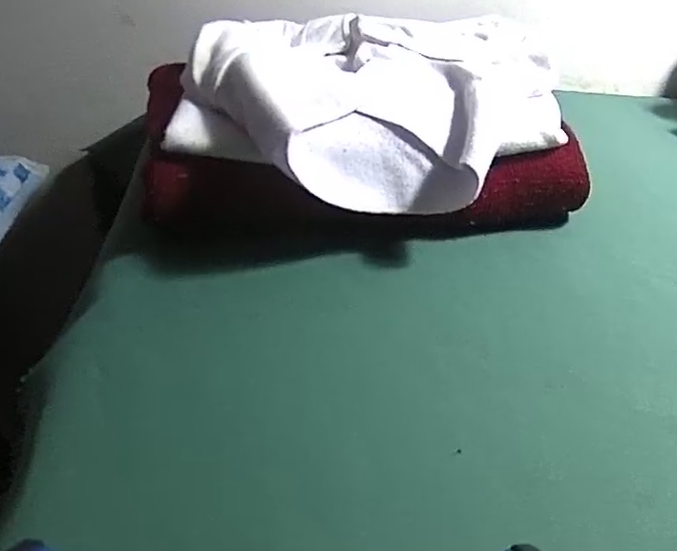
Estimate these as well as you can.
closest to cam between the spot at x=142, y=217 and the spot at x=305, y=342?
The spot at x=305, y=342
If I drew a straight line from the spot at x=172, y=469 to the spot at x=489, y=292, how long would it be?
Around 0.193 meters
Can you tell how far the spot at x=532, y=340 is from the camera?
Around 0.342 meters
Checking: how far is the spot at x=405, y=211 from my camera right now?
Around 0.384 meters
Work out how far the spot at x=172, y=469 is from the camera's viewpoint.
Around 0.280 meters
What's the z-distance of the spot at x=489, y=292 from the camera?
Around 0.372 meters
